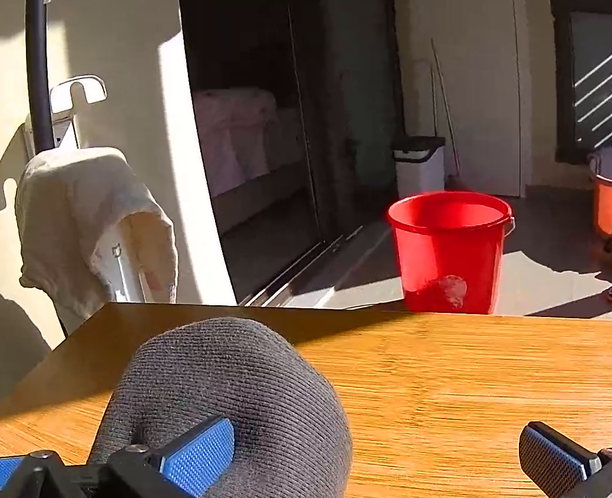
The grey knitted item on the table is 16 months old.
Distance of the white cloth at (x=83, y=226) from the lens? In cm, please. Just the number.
41.2
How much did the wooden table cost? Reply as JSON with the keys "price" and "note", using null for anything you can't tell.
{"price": null, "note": "The table's price can't be told from the photo."}
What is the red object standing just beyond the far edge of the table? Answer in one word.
Bucket
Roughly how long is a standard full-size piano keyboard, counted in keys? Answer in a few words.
88 keys
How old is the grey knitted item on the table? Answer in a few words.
16 months old
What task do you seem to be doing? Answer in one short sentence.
I seem to be handling a grey knitted item at a wooden table.
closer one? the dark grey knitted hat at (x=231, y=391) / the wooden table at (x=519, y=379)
dark grey knitted hat
